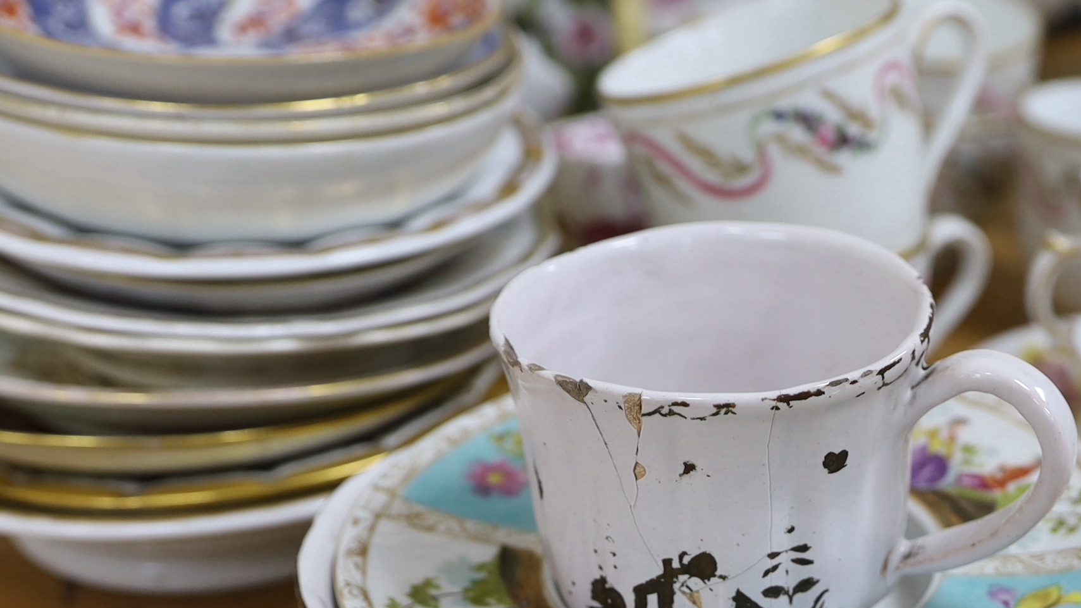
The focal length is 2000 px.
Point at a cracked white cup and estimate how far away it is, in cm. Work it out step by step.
Location: (743, 433)
Endpoints: (515, 397), (1069, 477)
Size in the image = sqrt((1069 - 515)**2 + (477 - 397)**2) = 560 px
Physical size ~ 8.8 cm
Distance from the camera = focal length * physical size / size in the image = 2000 * 8.8 / 560 = 31.4 cm
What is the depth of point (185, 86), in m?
0.372
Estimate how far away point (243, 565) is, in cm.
40.8
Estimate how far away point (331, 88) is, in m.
0.377
